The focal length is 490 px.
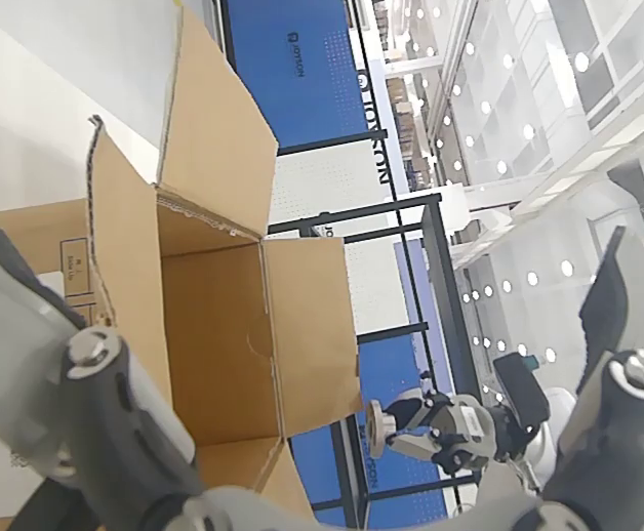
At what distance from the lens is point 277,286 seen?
0.592m

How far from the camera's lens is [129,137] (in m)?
0.632

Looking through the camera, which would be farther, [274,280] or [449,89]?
[449,89]

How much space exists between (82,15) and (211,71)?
1.905 m

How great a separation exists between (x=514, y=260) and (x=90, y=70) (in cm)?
543.0

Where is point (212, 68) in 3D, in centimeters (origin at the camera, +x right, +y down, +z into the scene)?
(-7.5, -13.5, 33.1)

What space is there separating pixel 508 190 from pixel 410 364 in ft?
10.985

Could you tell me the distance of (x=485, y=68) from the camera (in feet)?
17.952

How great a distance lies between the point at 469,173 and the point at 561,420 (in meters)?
5.499

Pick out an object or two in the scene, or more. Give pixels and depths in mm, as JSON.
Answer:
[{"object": "box", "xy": [216, 318], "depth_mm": 586}]

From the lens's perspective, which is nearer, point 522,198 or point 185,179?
point 185,179

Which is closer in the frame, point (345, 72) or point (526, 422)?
point (526, 422)

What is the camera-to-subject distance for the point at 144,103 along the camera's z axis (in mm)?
2338

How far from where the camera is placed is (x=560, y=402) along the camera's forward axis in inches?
23.57

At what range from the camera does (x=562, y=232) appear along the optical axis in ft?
18.690

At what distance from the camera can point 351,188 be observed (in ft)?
10.936

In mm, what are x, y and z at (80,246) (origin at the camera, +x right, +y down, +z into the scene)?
(-138, -11, 293)

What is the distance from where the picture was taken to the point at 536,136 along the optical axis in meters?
5.510
